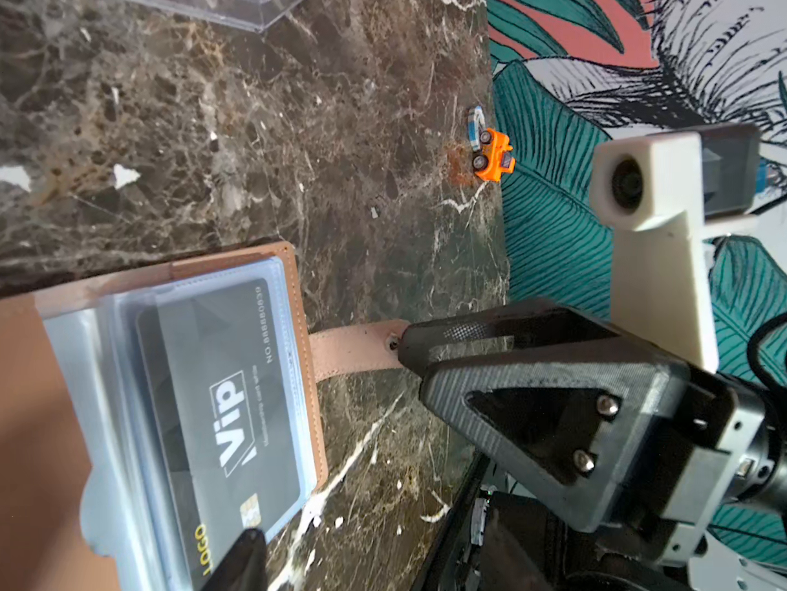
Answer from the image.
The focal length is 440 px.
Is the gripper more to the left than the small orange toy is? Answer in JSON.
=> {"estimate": true}
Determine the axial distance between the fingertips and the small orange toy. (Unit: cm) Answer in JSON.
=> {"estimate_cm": 37.0}
